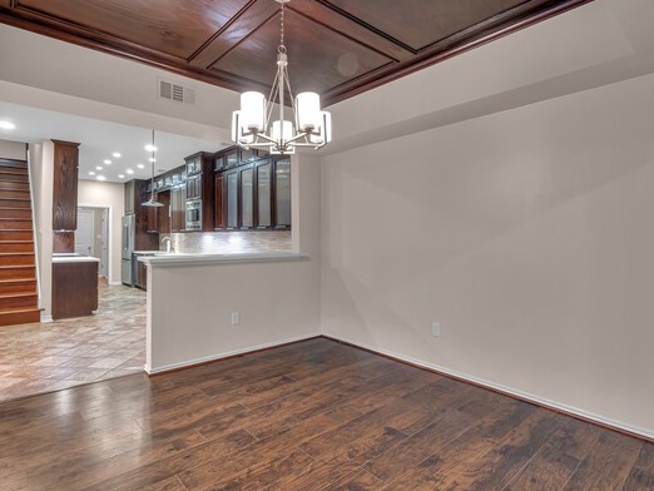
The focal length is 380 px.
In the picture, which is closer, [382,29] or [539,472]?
[539,472]

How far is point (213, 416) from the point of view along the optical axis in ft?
8.87

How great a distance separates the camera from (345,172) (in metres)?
4.46

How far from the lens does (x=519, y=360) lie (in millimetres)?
3134

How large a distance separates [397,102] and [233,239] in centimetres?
407

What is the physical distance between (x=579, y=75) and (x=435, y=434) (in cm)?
251

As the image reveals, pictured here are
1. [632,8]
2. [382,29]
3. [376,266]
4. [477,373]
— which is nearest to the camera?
[632,8]

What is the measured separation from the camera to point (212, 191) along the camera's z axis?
20.6ft

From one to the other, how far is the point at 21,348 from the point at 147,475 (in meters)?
3.34

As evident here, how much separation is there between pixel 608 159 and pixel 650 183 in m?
0.29

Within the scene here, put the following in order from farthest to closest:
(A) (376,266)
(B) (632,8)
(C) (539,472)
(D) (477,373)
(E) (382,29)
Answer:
(A) (376,266) > (D) (477,373) > (E) (382,29) > (C) (539,472) > (B) (632,8)

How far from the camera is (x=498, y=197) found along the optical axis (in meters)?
3.20

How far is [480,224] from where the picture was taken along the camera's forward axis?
10.8 ft

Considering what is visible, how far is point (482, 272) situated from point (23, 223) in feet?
23.2

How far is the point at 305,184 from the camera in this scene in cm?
461

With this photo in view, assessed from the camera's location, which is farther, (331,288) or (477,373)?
(331,288)

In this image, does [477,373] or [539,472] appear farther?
[477,373]

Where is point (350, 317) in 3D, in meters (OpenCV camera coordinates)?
(0.27, 0.84, 4.49)

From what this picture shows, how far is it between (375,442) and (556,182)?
227 centimetres

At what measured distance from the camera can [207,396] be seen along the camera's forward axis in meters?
3.03

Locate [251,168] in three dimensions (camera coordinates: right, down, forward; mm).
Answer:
(-1094, -1109, 5332)

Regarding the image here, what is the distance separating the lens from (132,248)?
29.0ft

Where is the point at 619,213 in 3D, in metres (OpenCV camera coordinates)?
(1.97, -0.22, 2.63)
